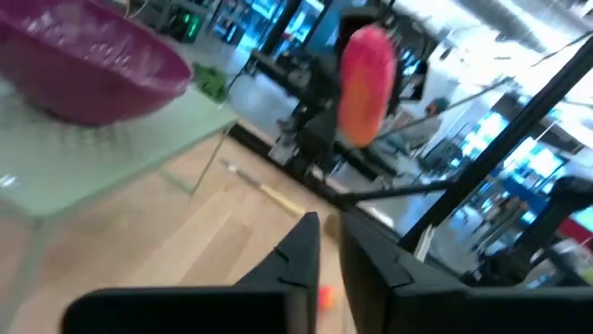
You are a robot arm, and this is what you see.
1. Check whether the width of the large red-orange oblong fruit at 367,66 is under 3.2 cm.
no
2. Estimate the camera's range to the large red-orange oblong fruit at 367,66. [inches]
11.3 in
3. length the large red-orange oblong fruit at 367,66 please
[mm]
123 mm
